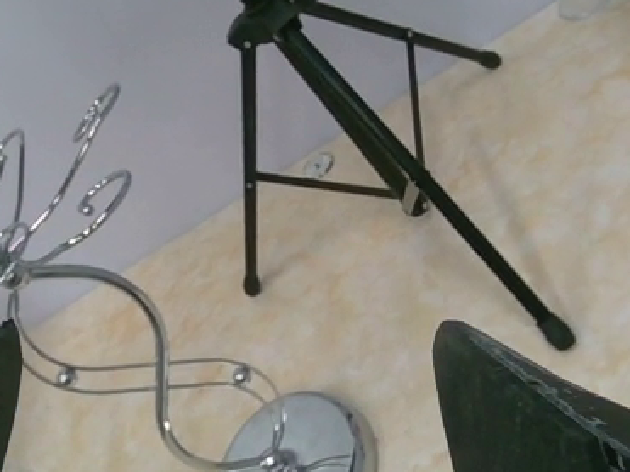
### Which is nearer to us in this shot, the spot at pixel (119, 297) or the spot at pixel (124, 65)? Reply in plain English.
Checking the spot at pixel (119, 297) against the spot at pixel (124, 65), the one with less depth is the spot at pixel (124, 65).

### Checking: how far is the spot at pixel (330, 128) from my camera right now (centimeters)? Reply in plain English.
In this image, the depth of the spot at pixel (330, 128) is roughly 88.1 cm.

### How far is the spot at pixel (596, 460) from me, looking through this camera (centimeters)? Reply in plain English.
Along the camera's viewing axis, the spot at pixel (596, 460) is 8.6 cm out.

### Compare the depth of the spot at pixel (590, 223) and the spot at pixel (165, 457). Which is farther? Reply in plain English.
When the spot at pixel (590, 223) and the spot at pixel (165, 457) are compared by camera distance, the farther is the spot at pixel (165, 457).

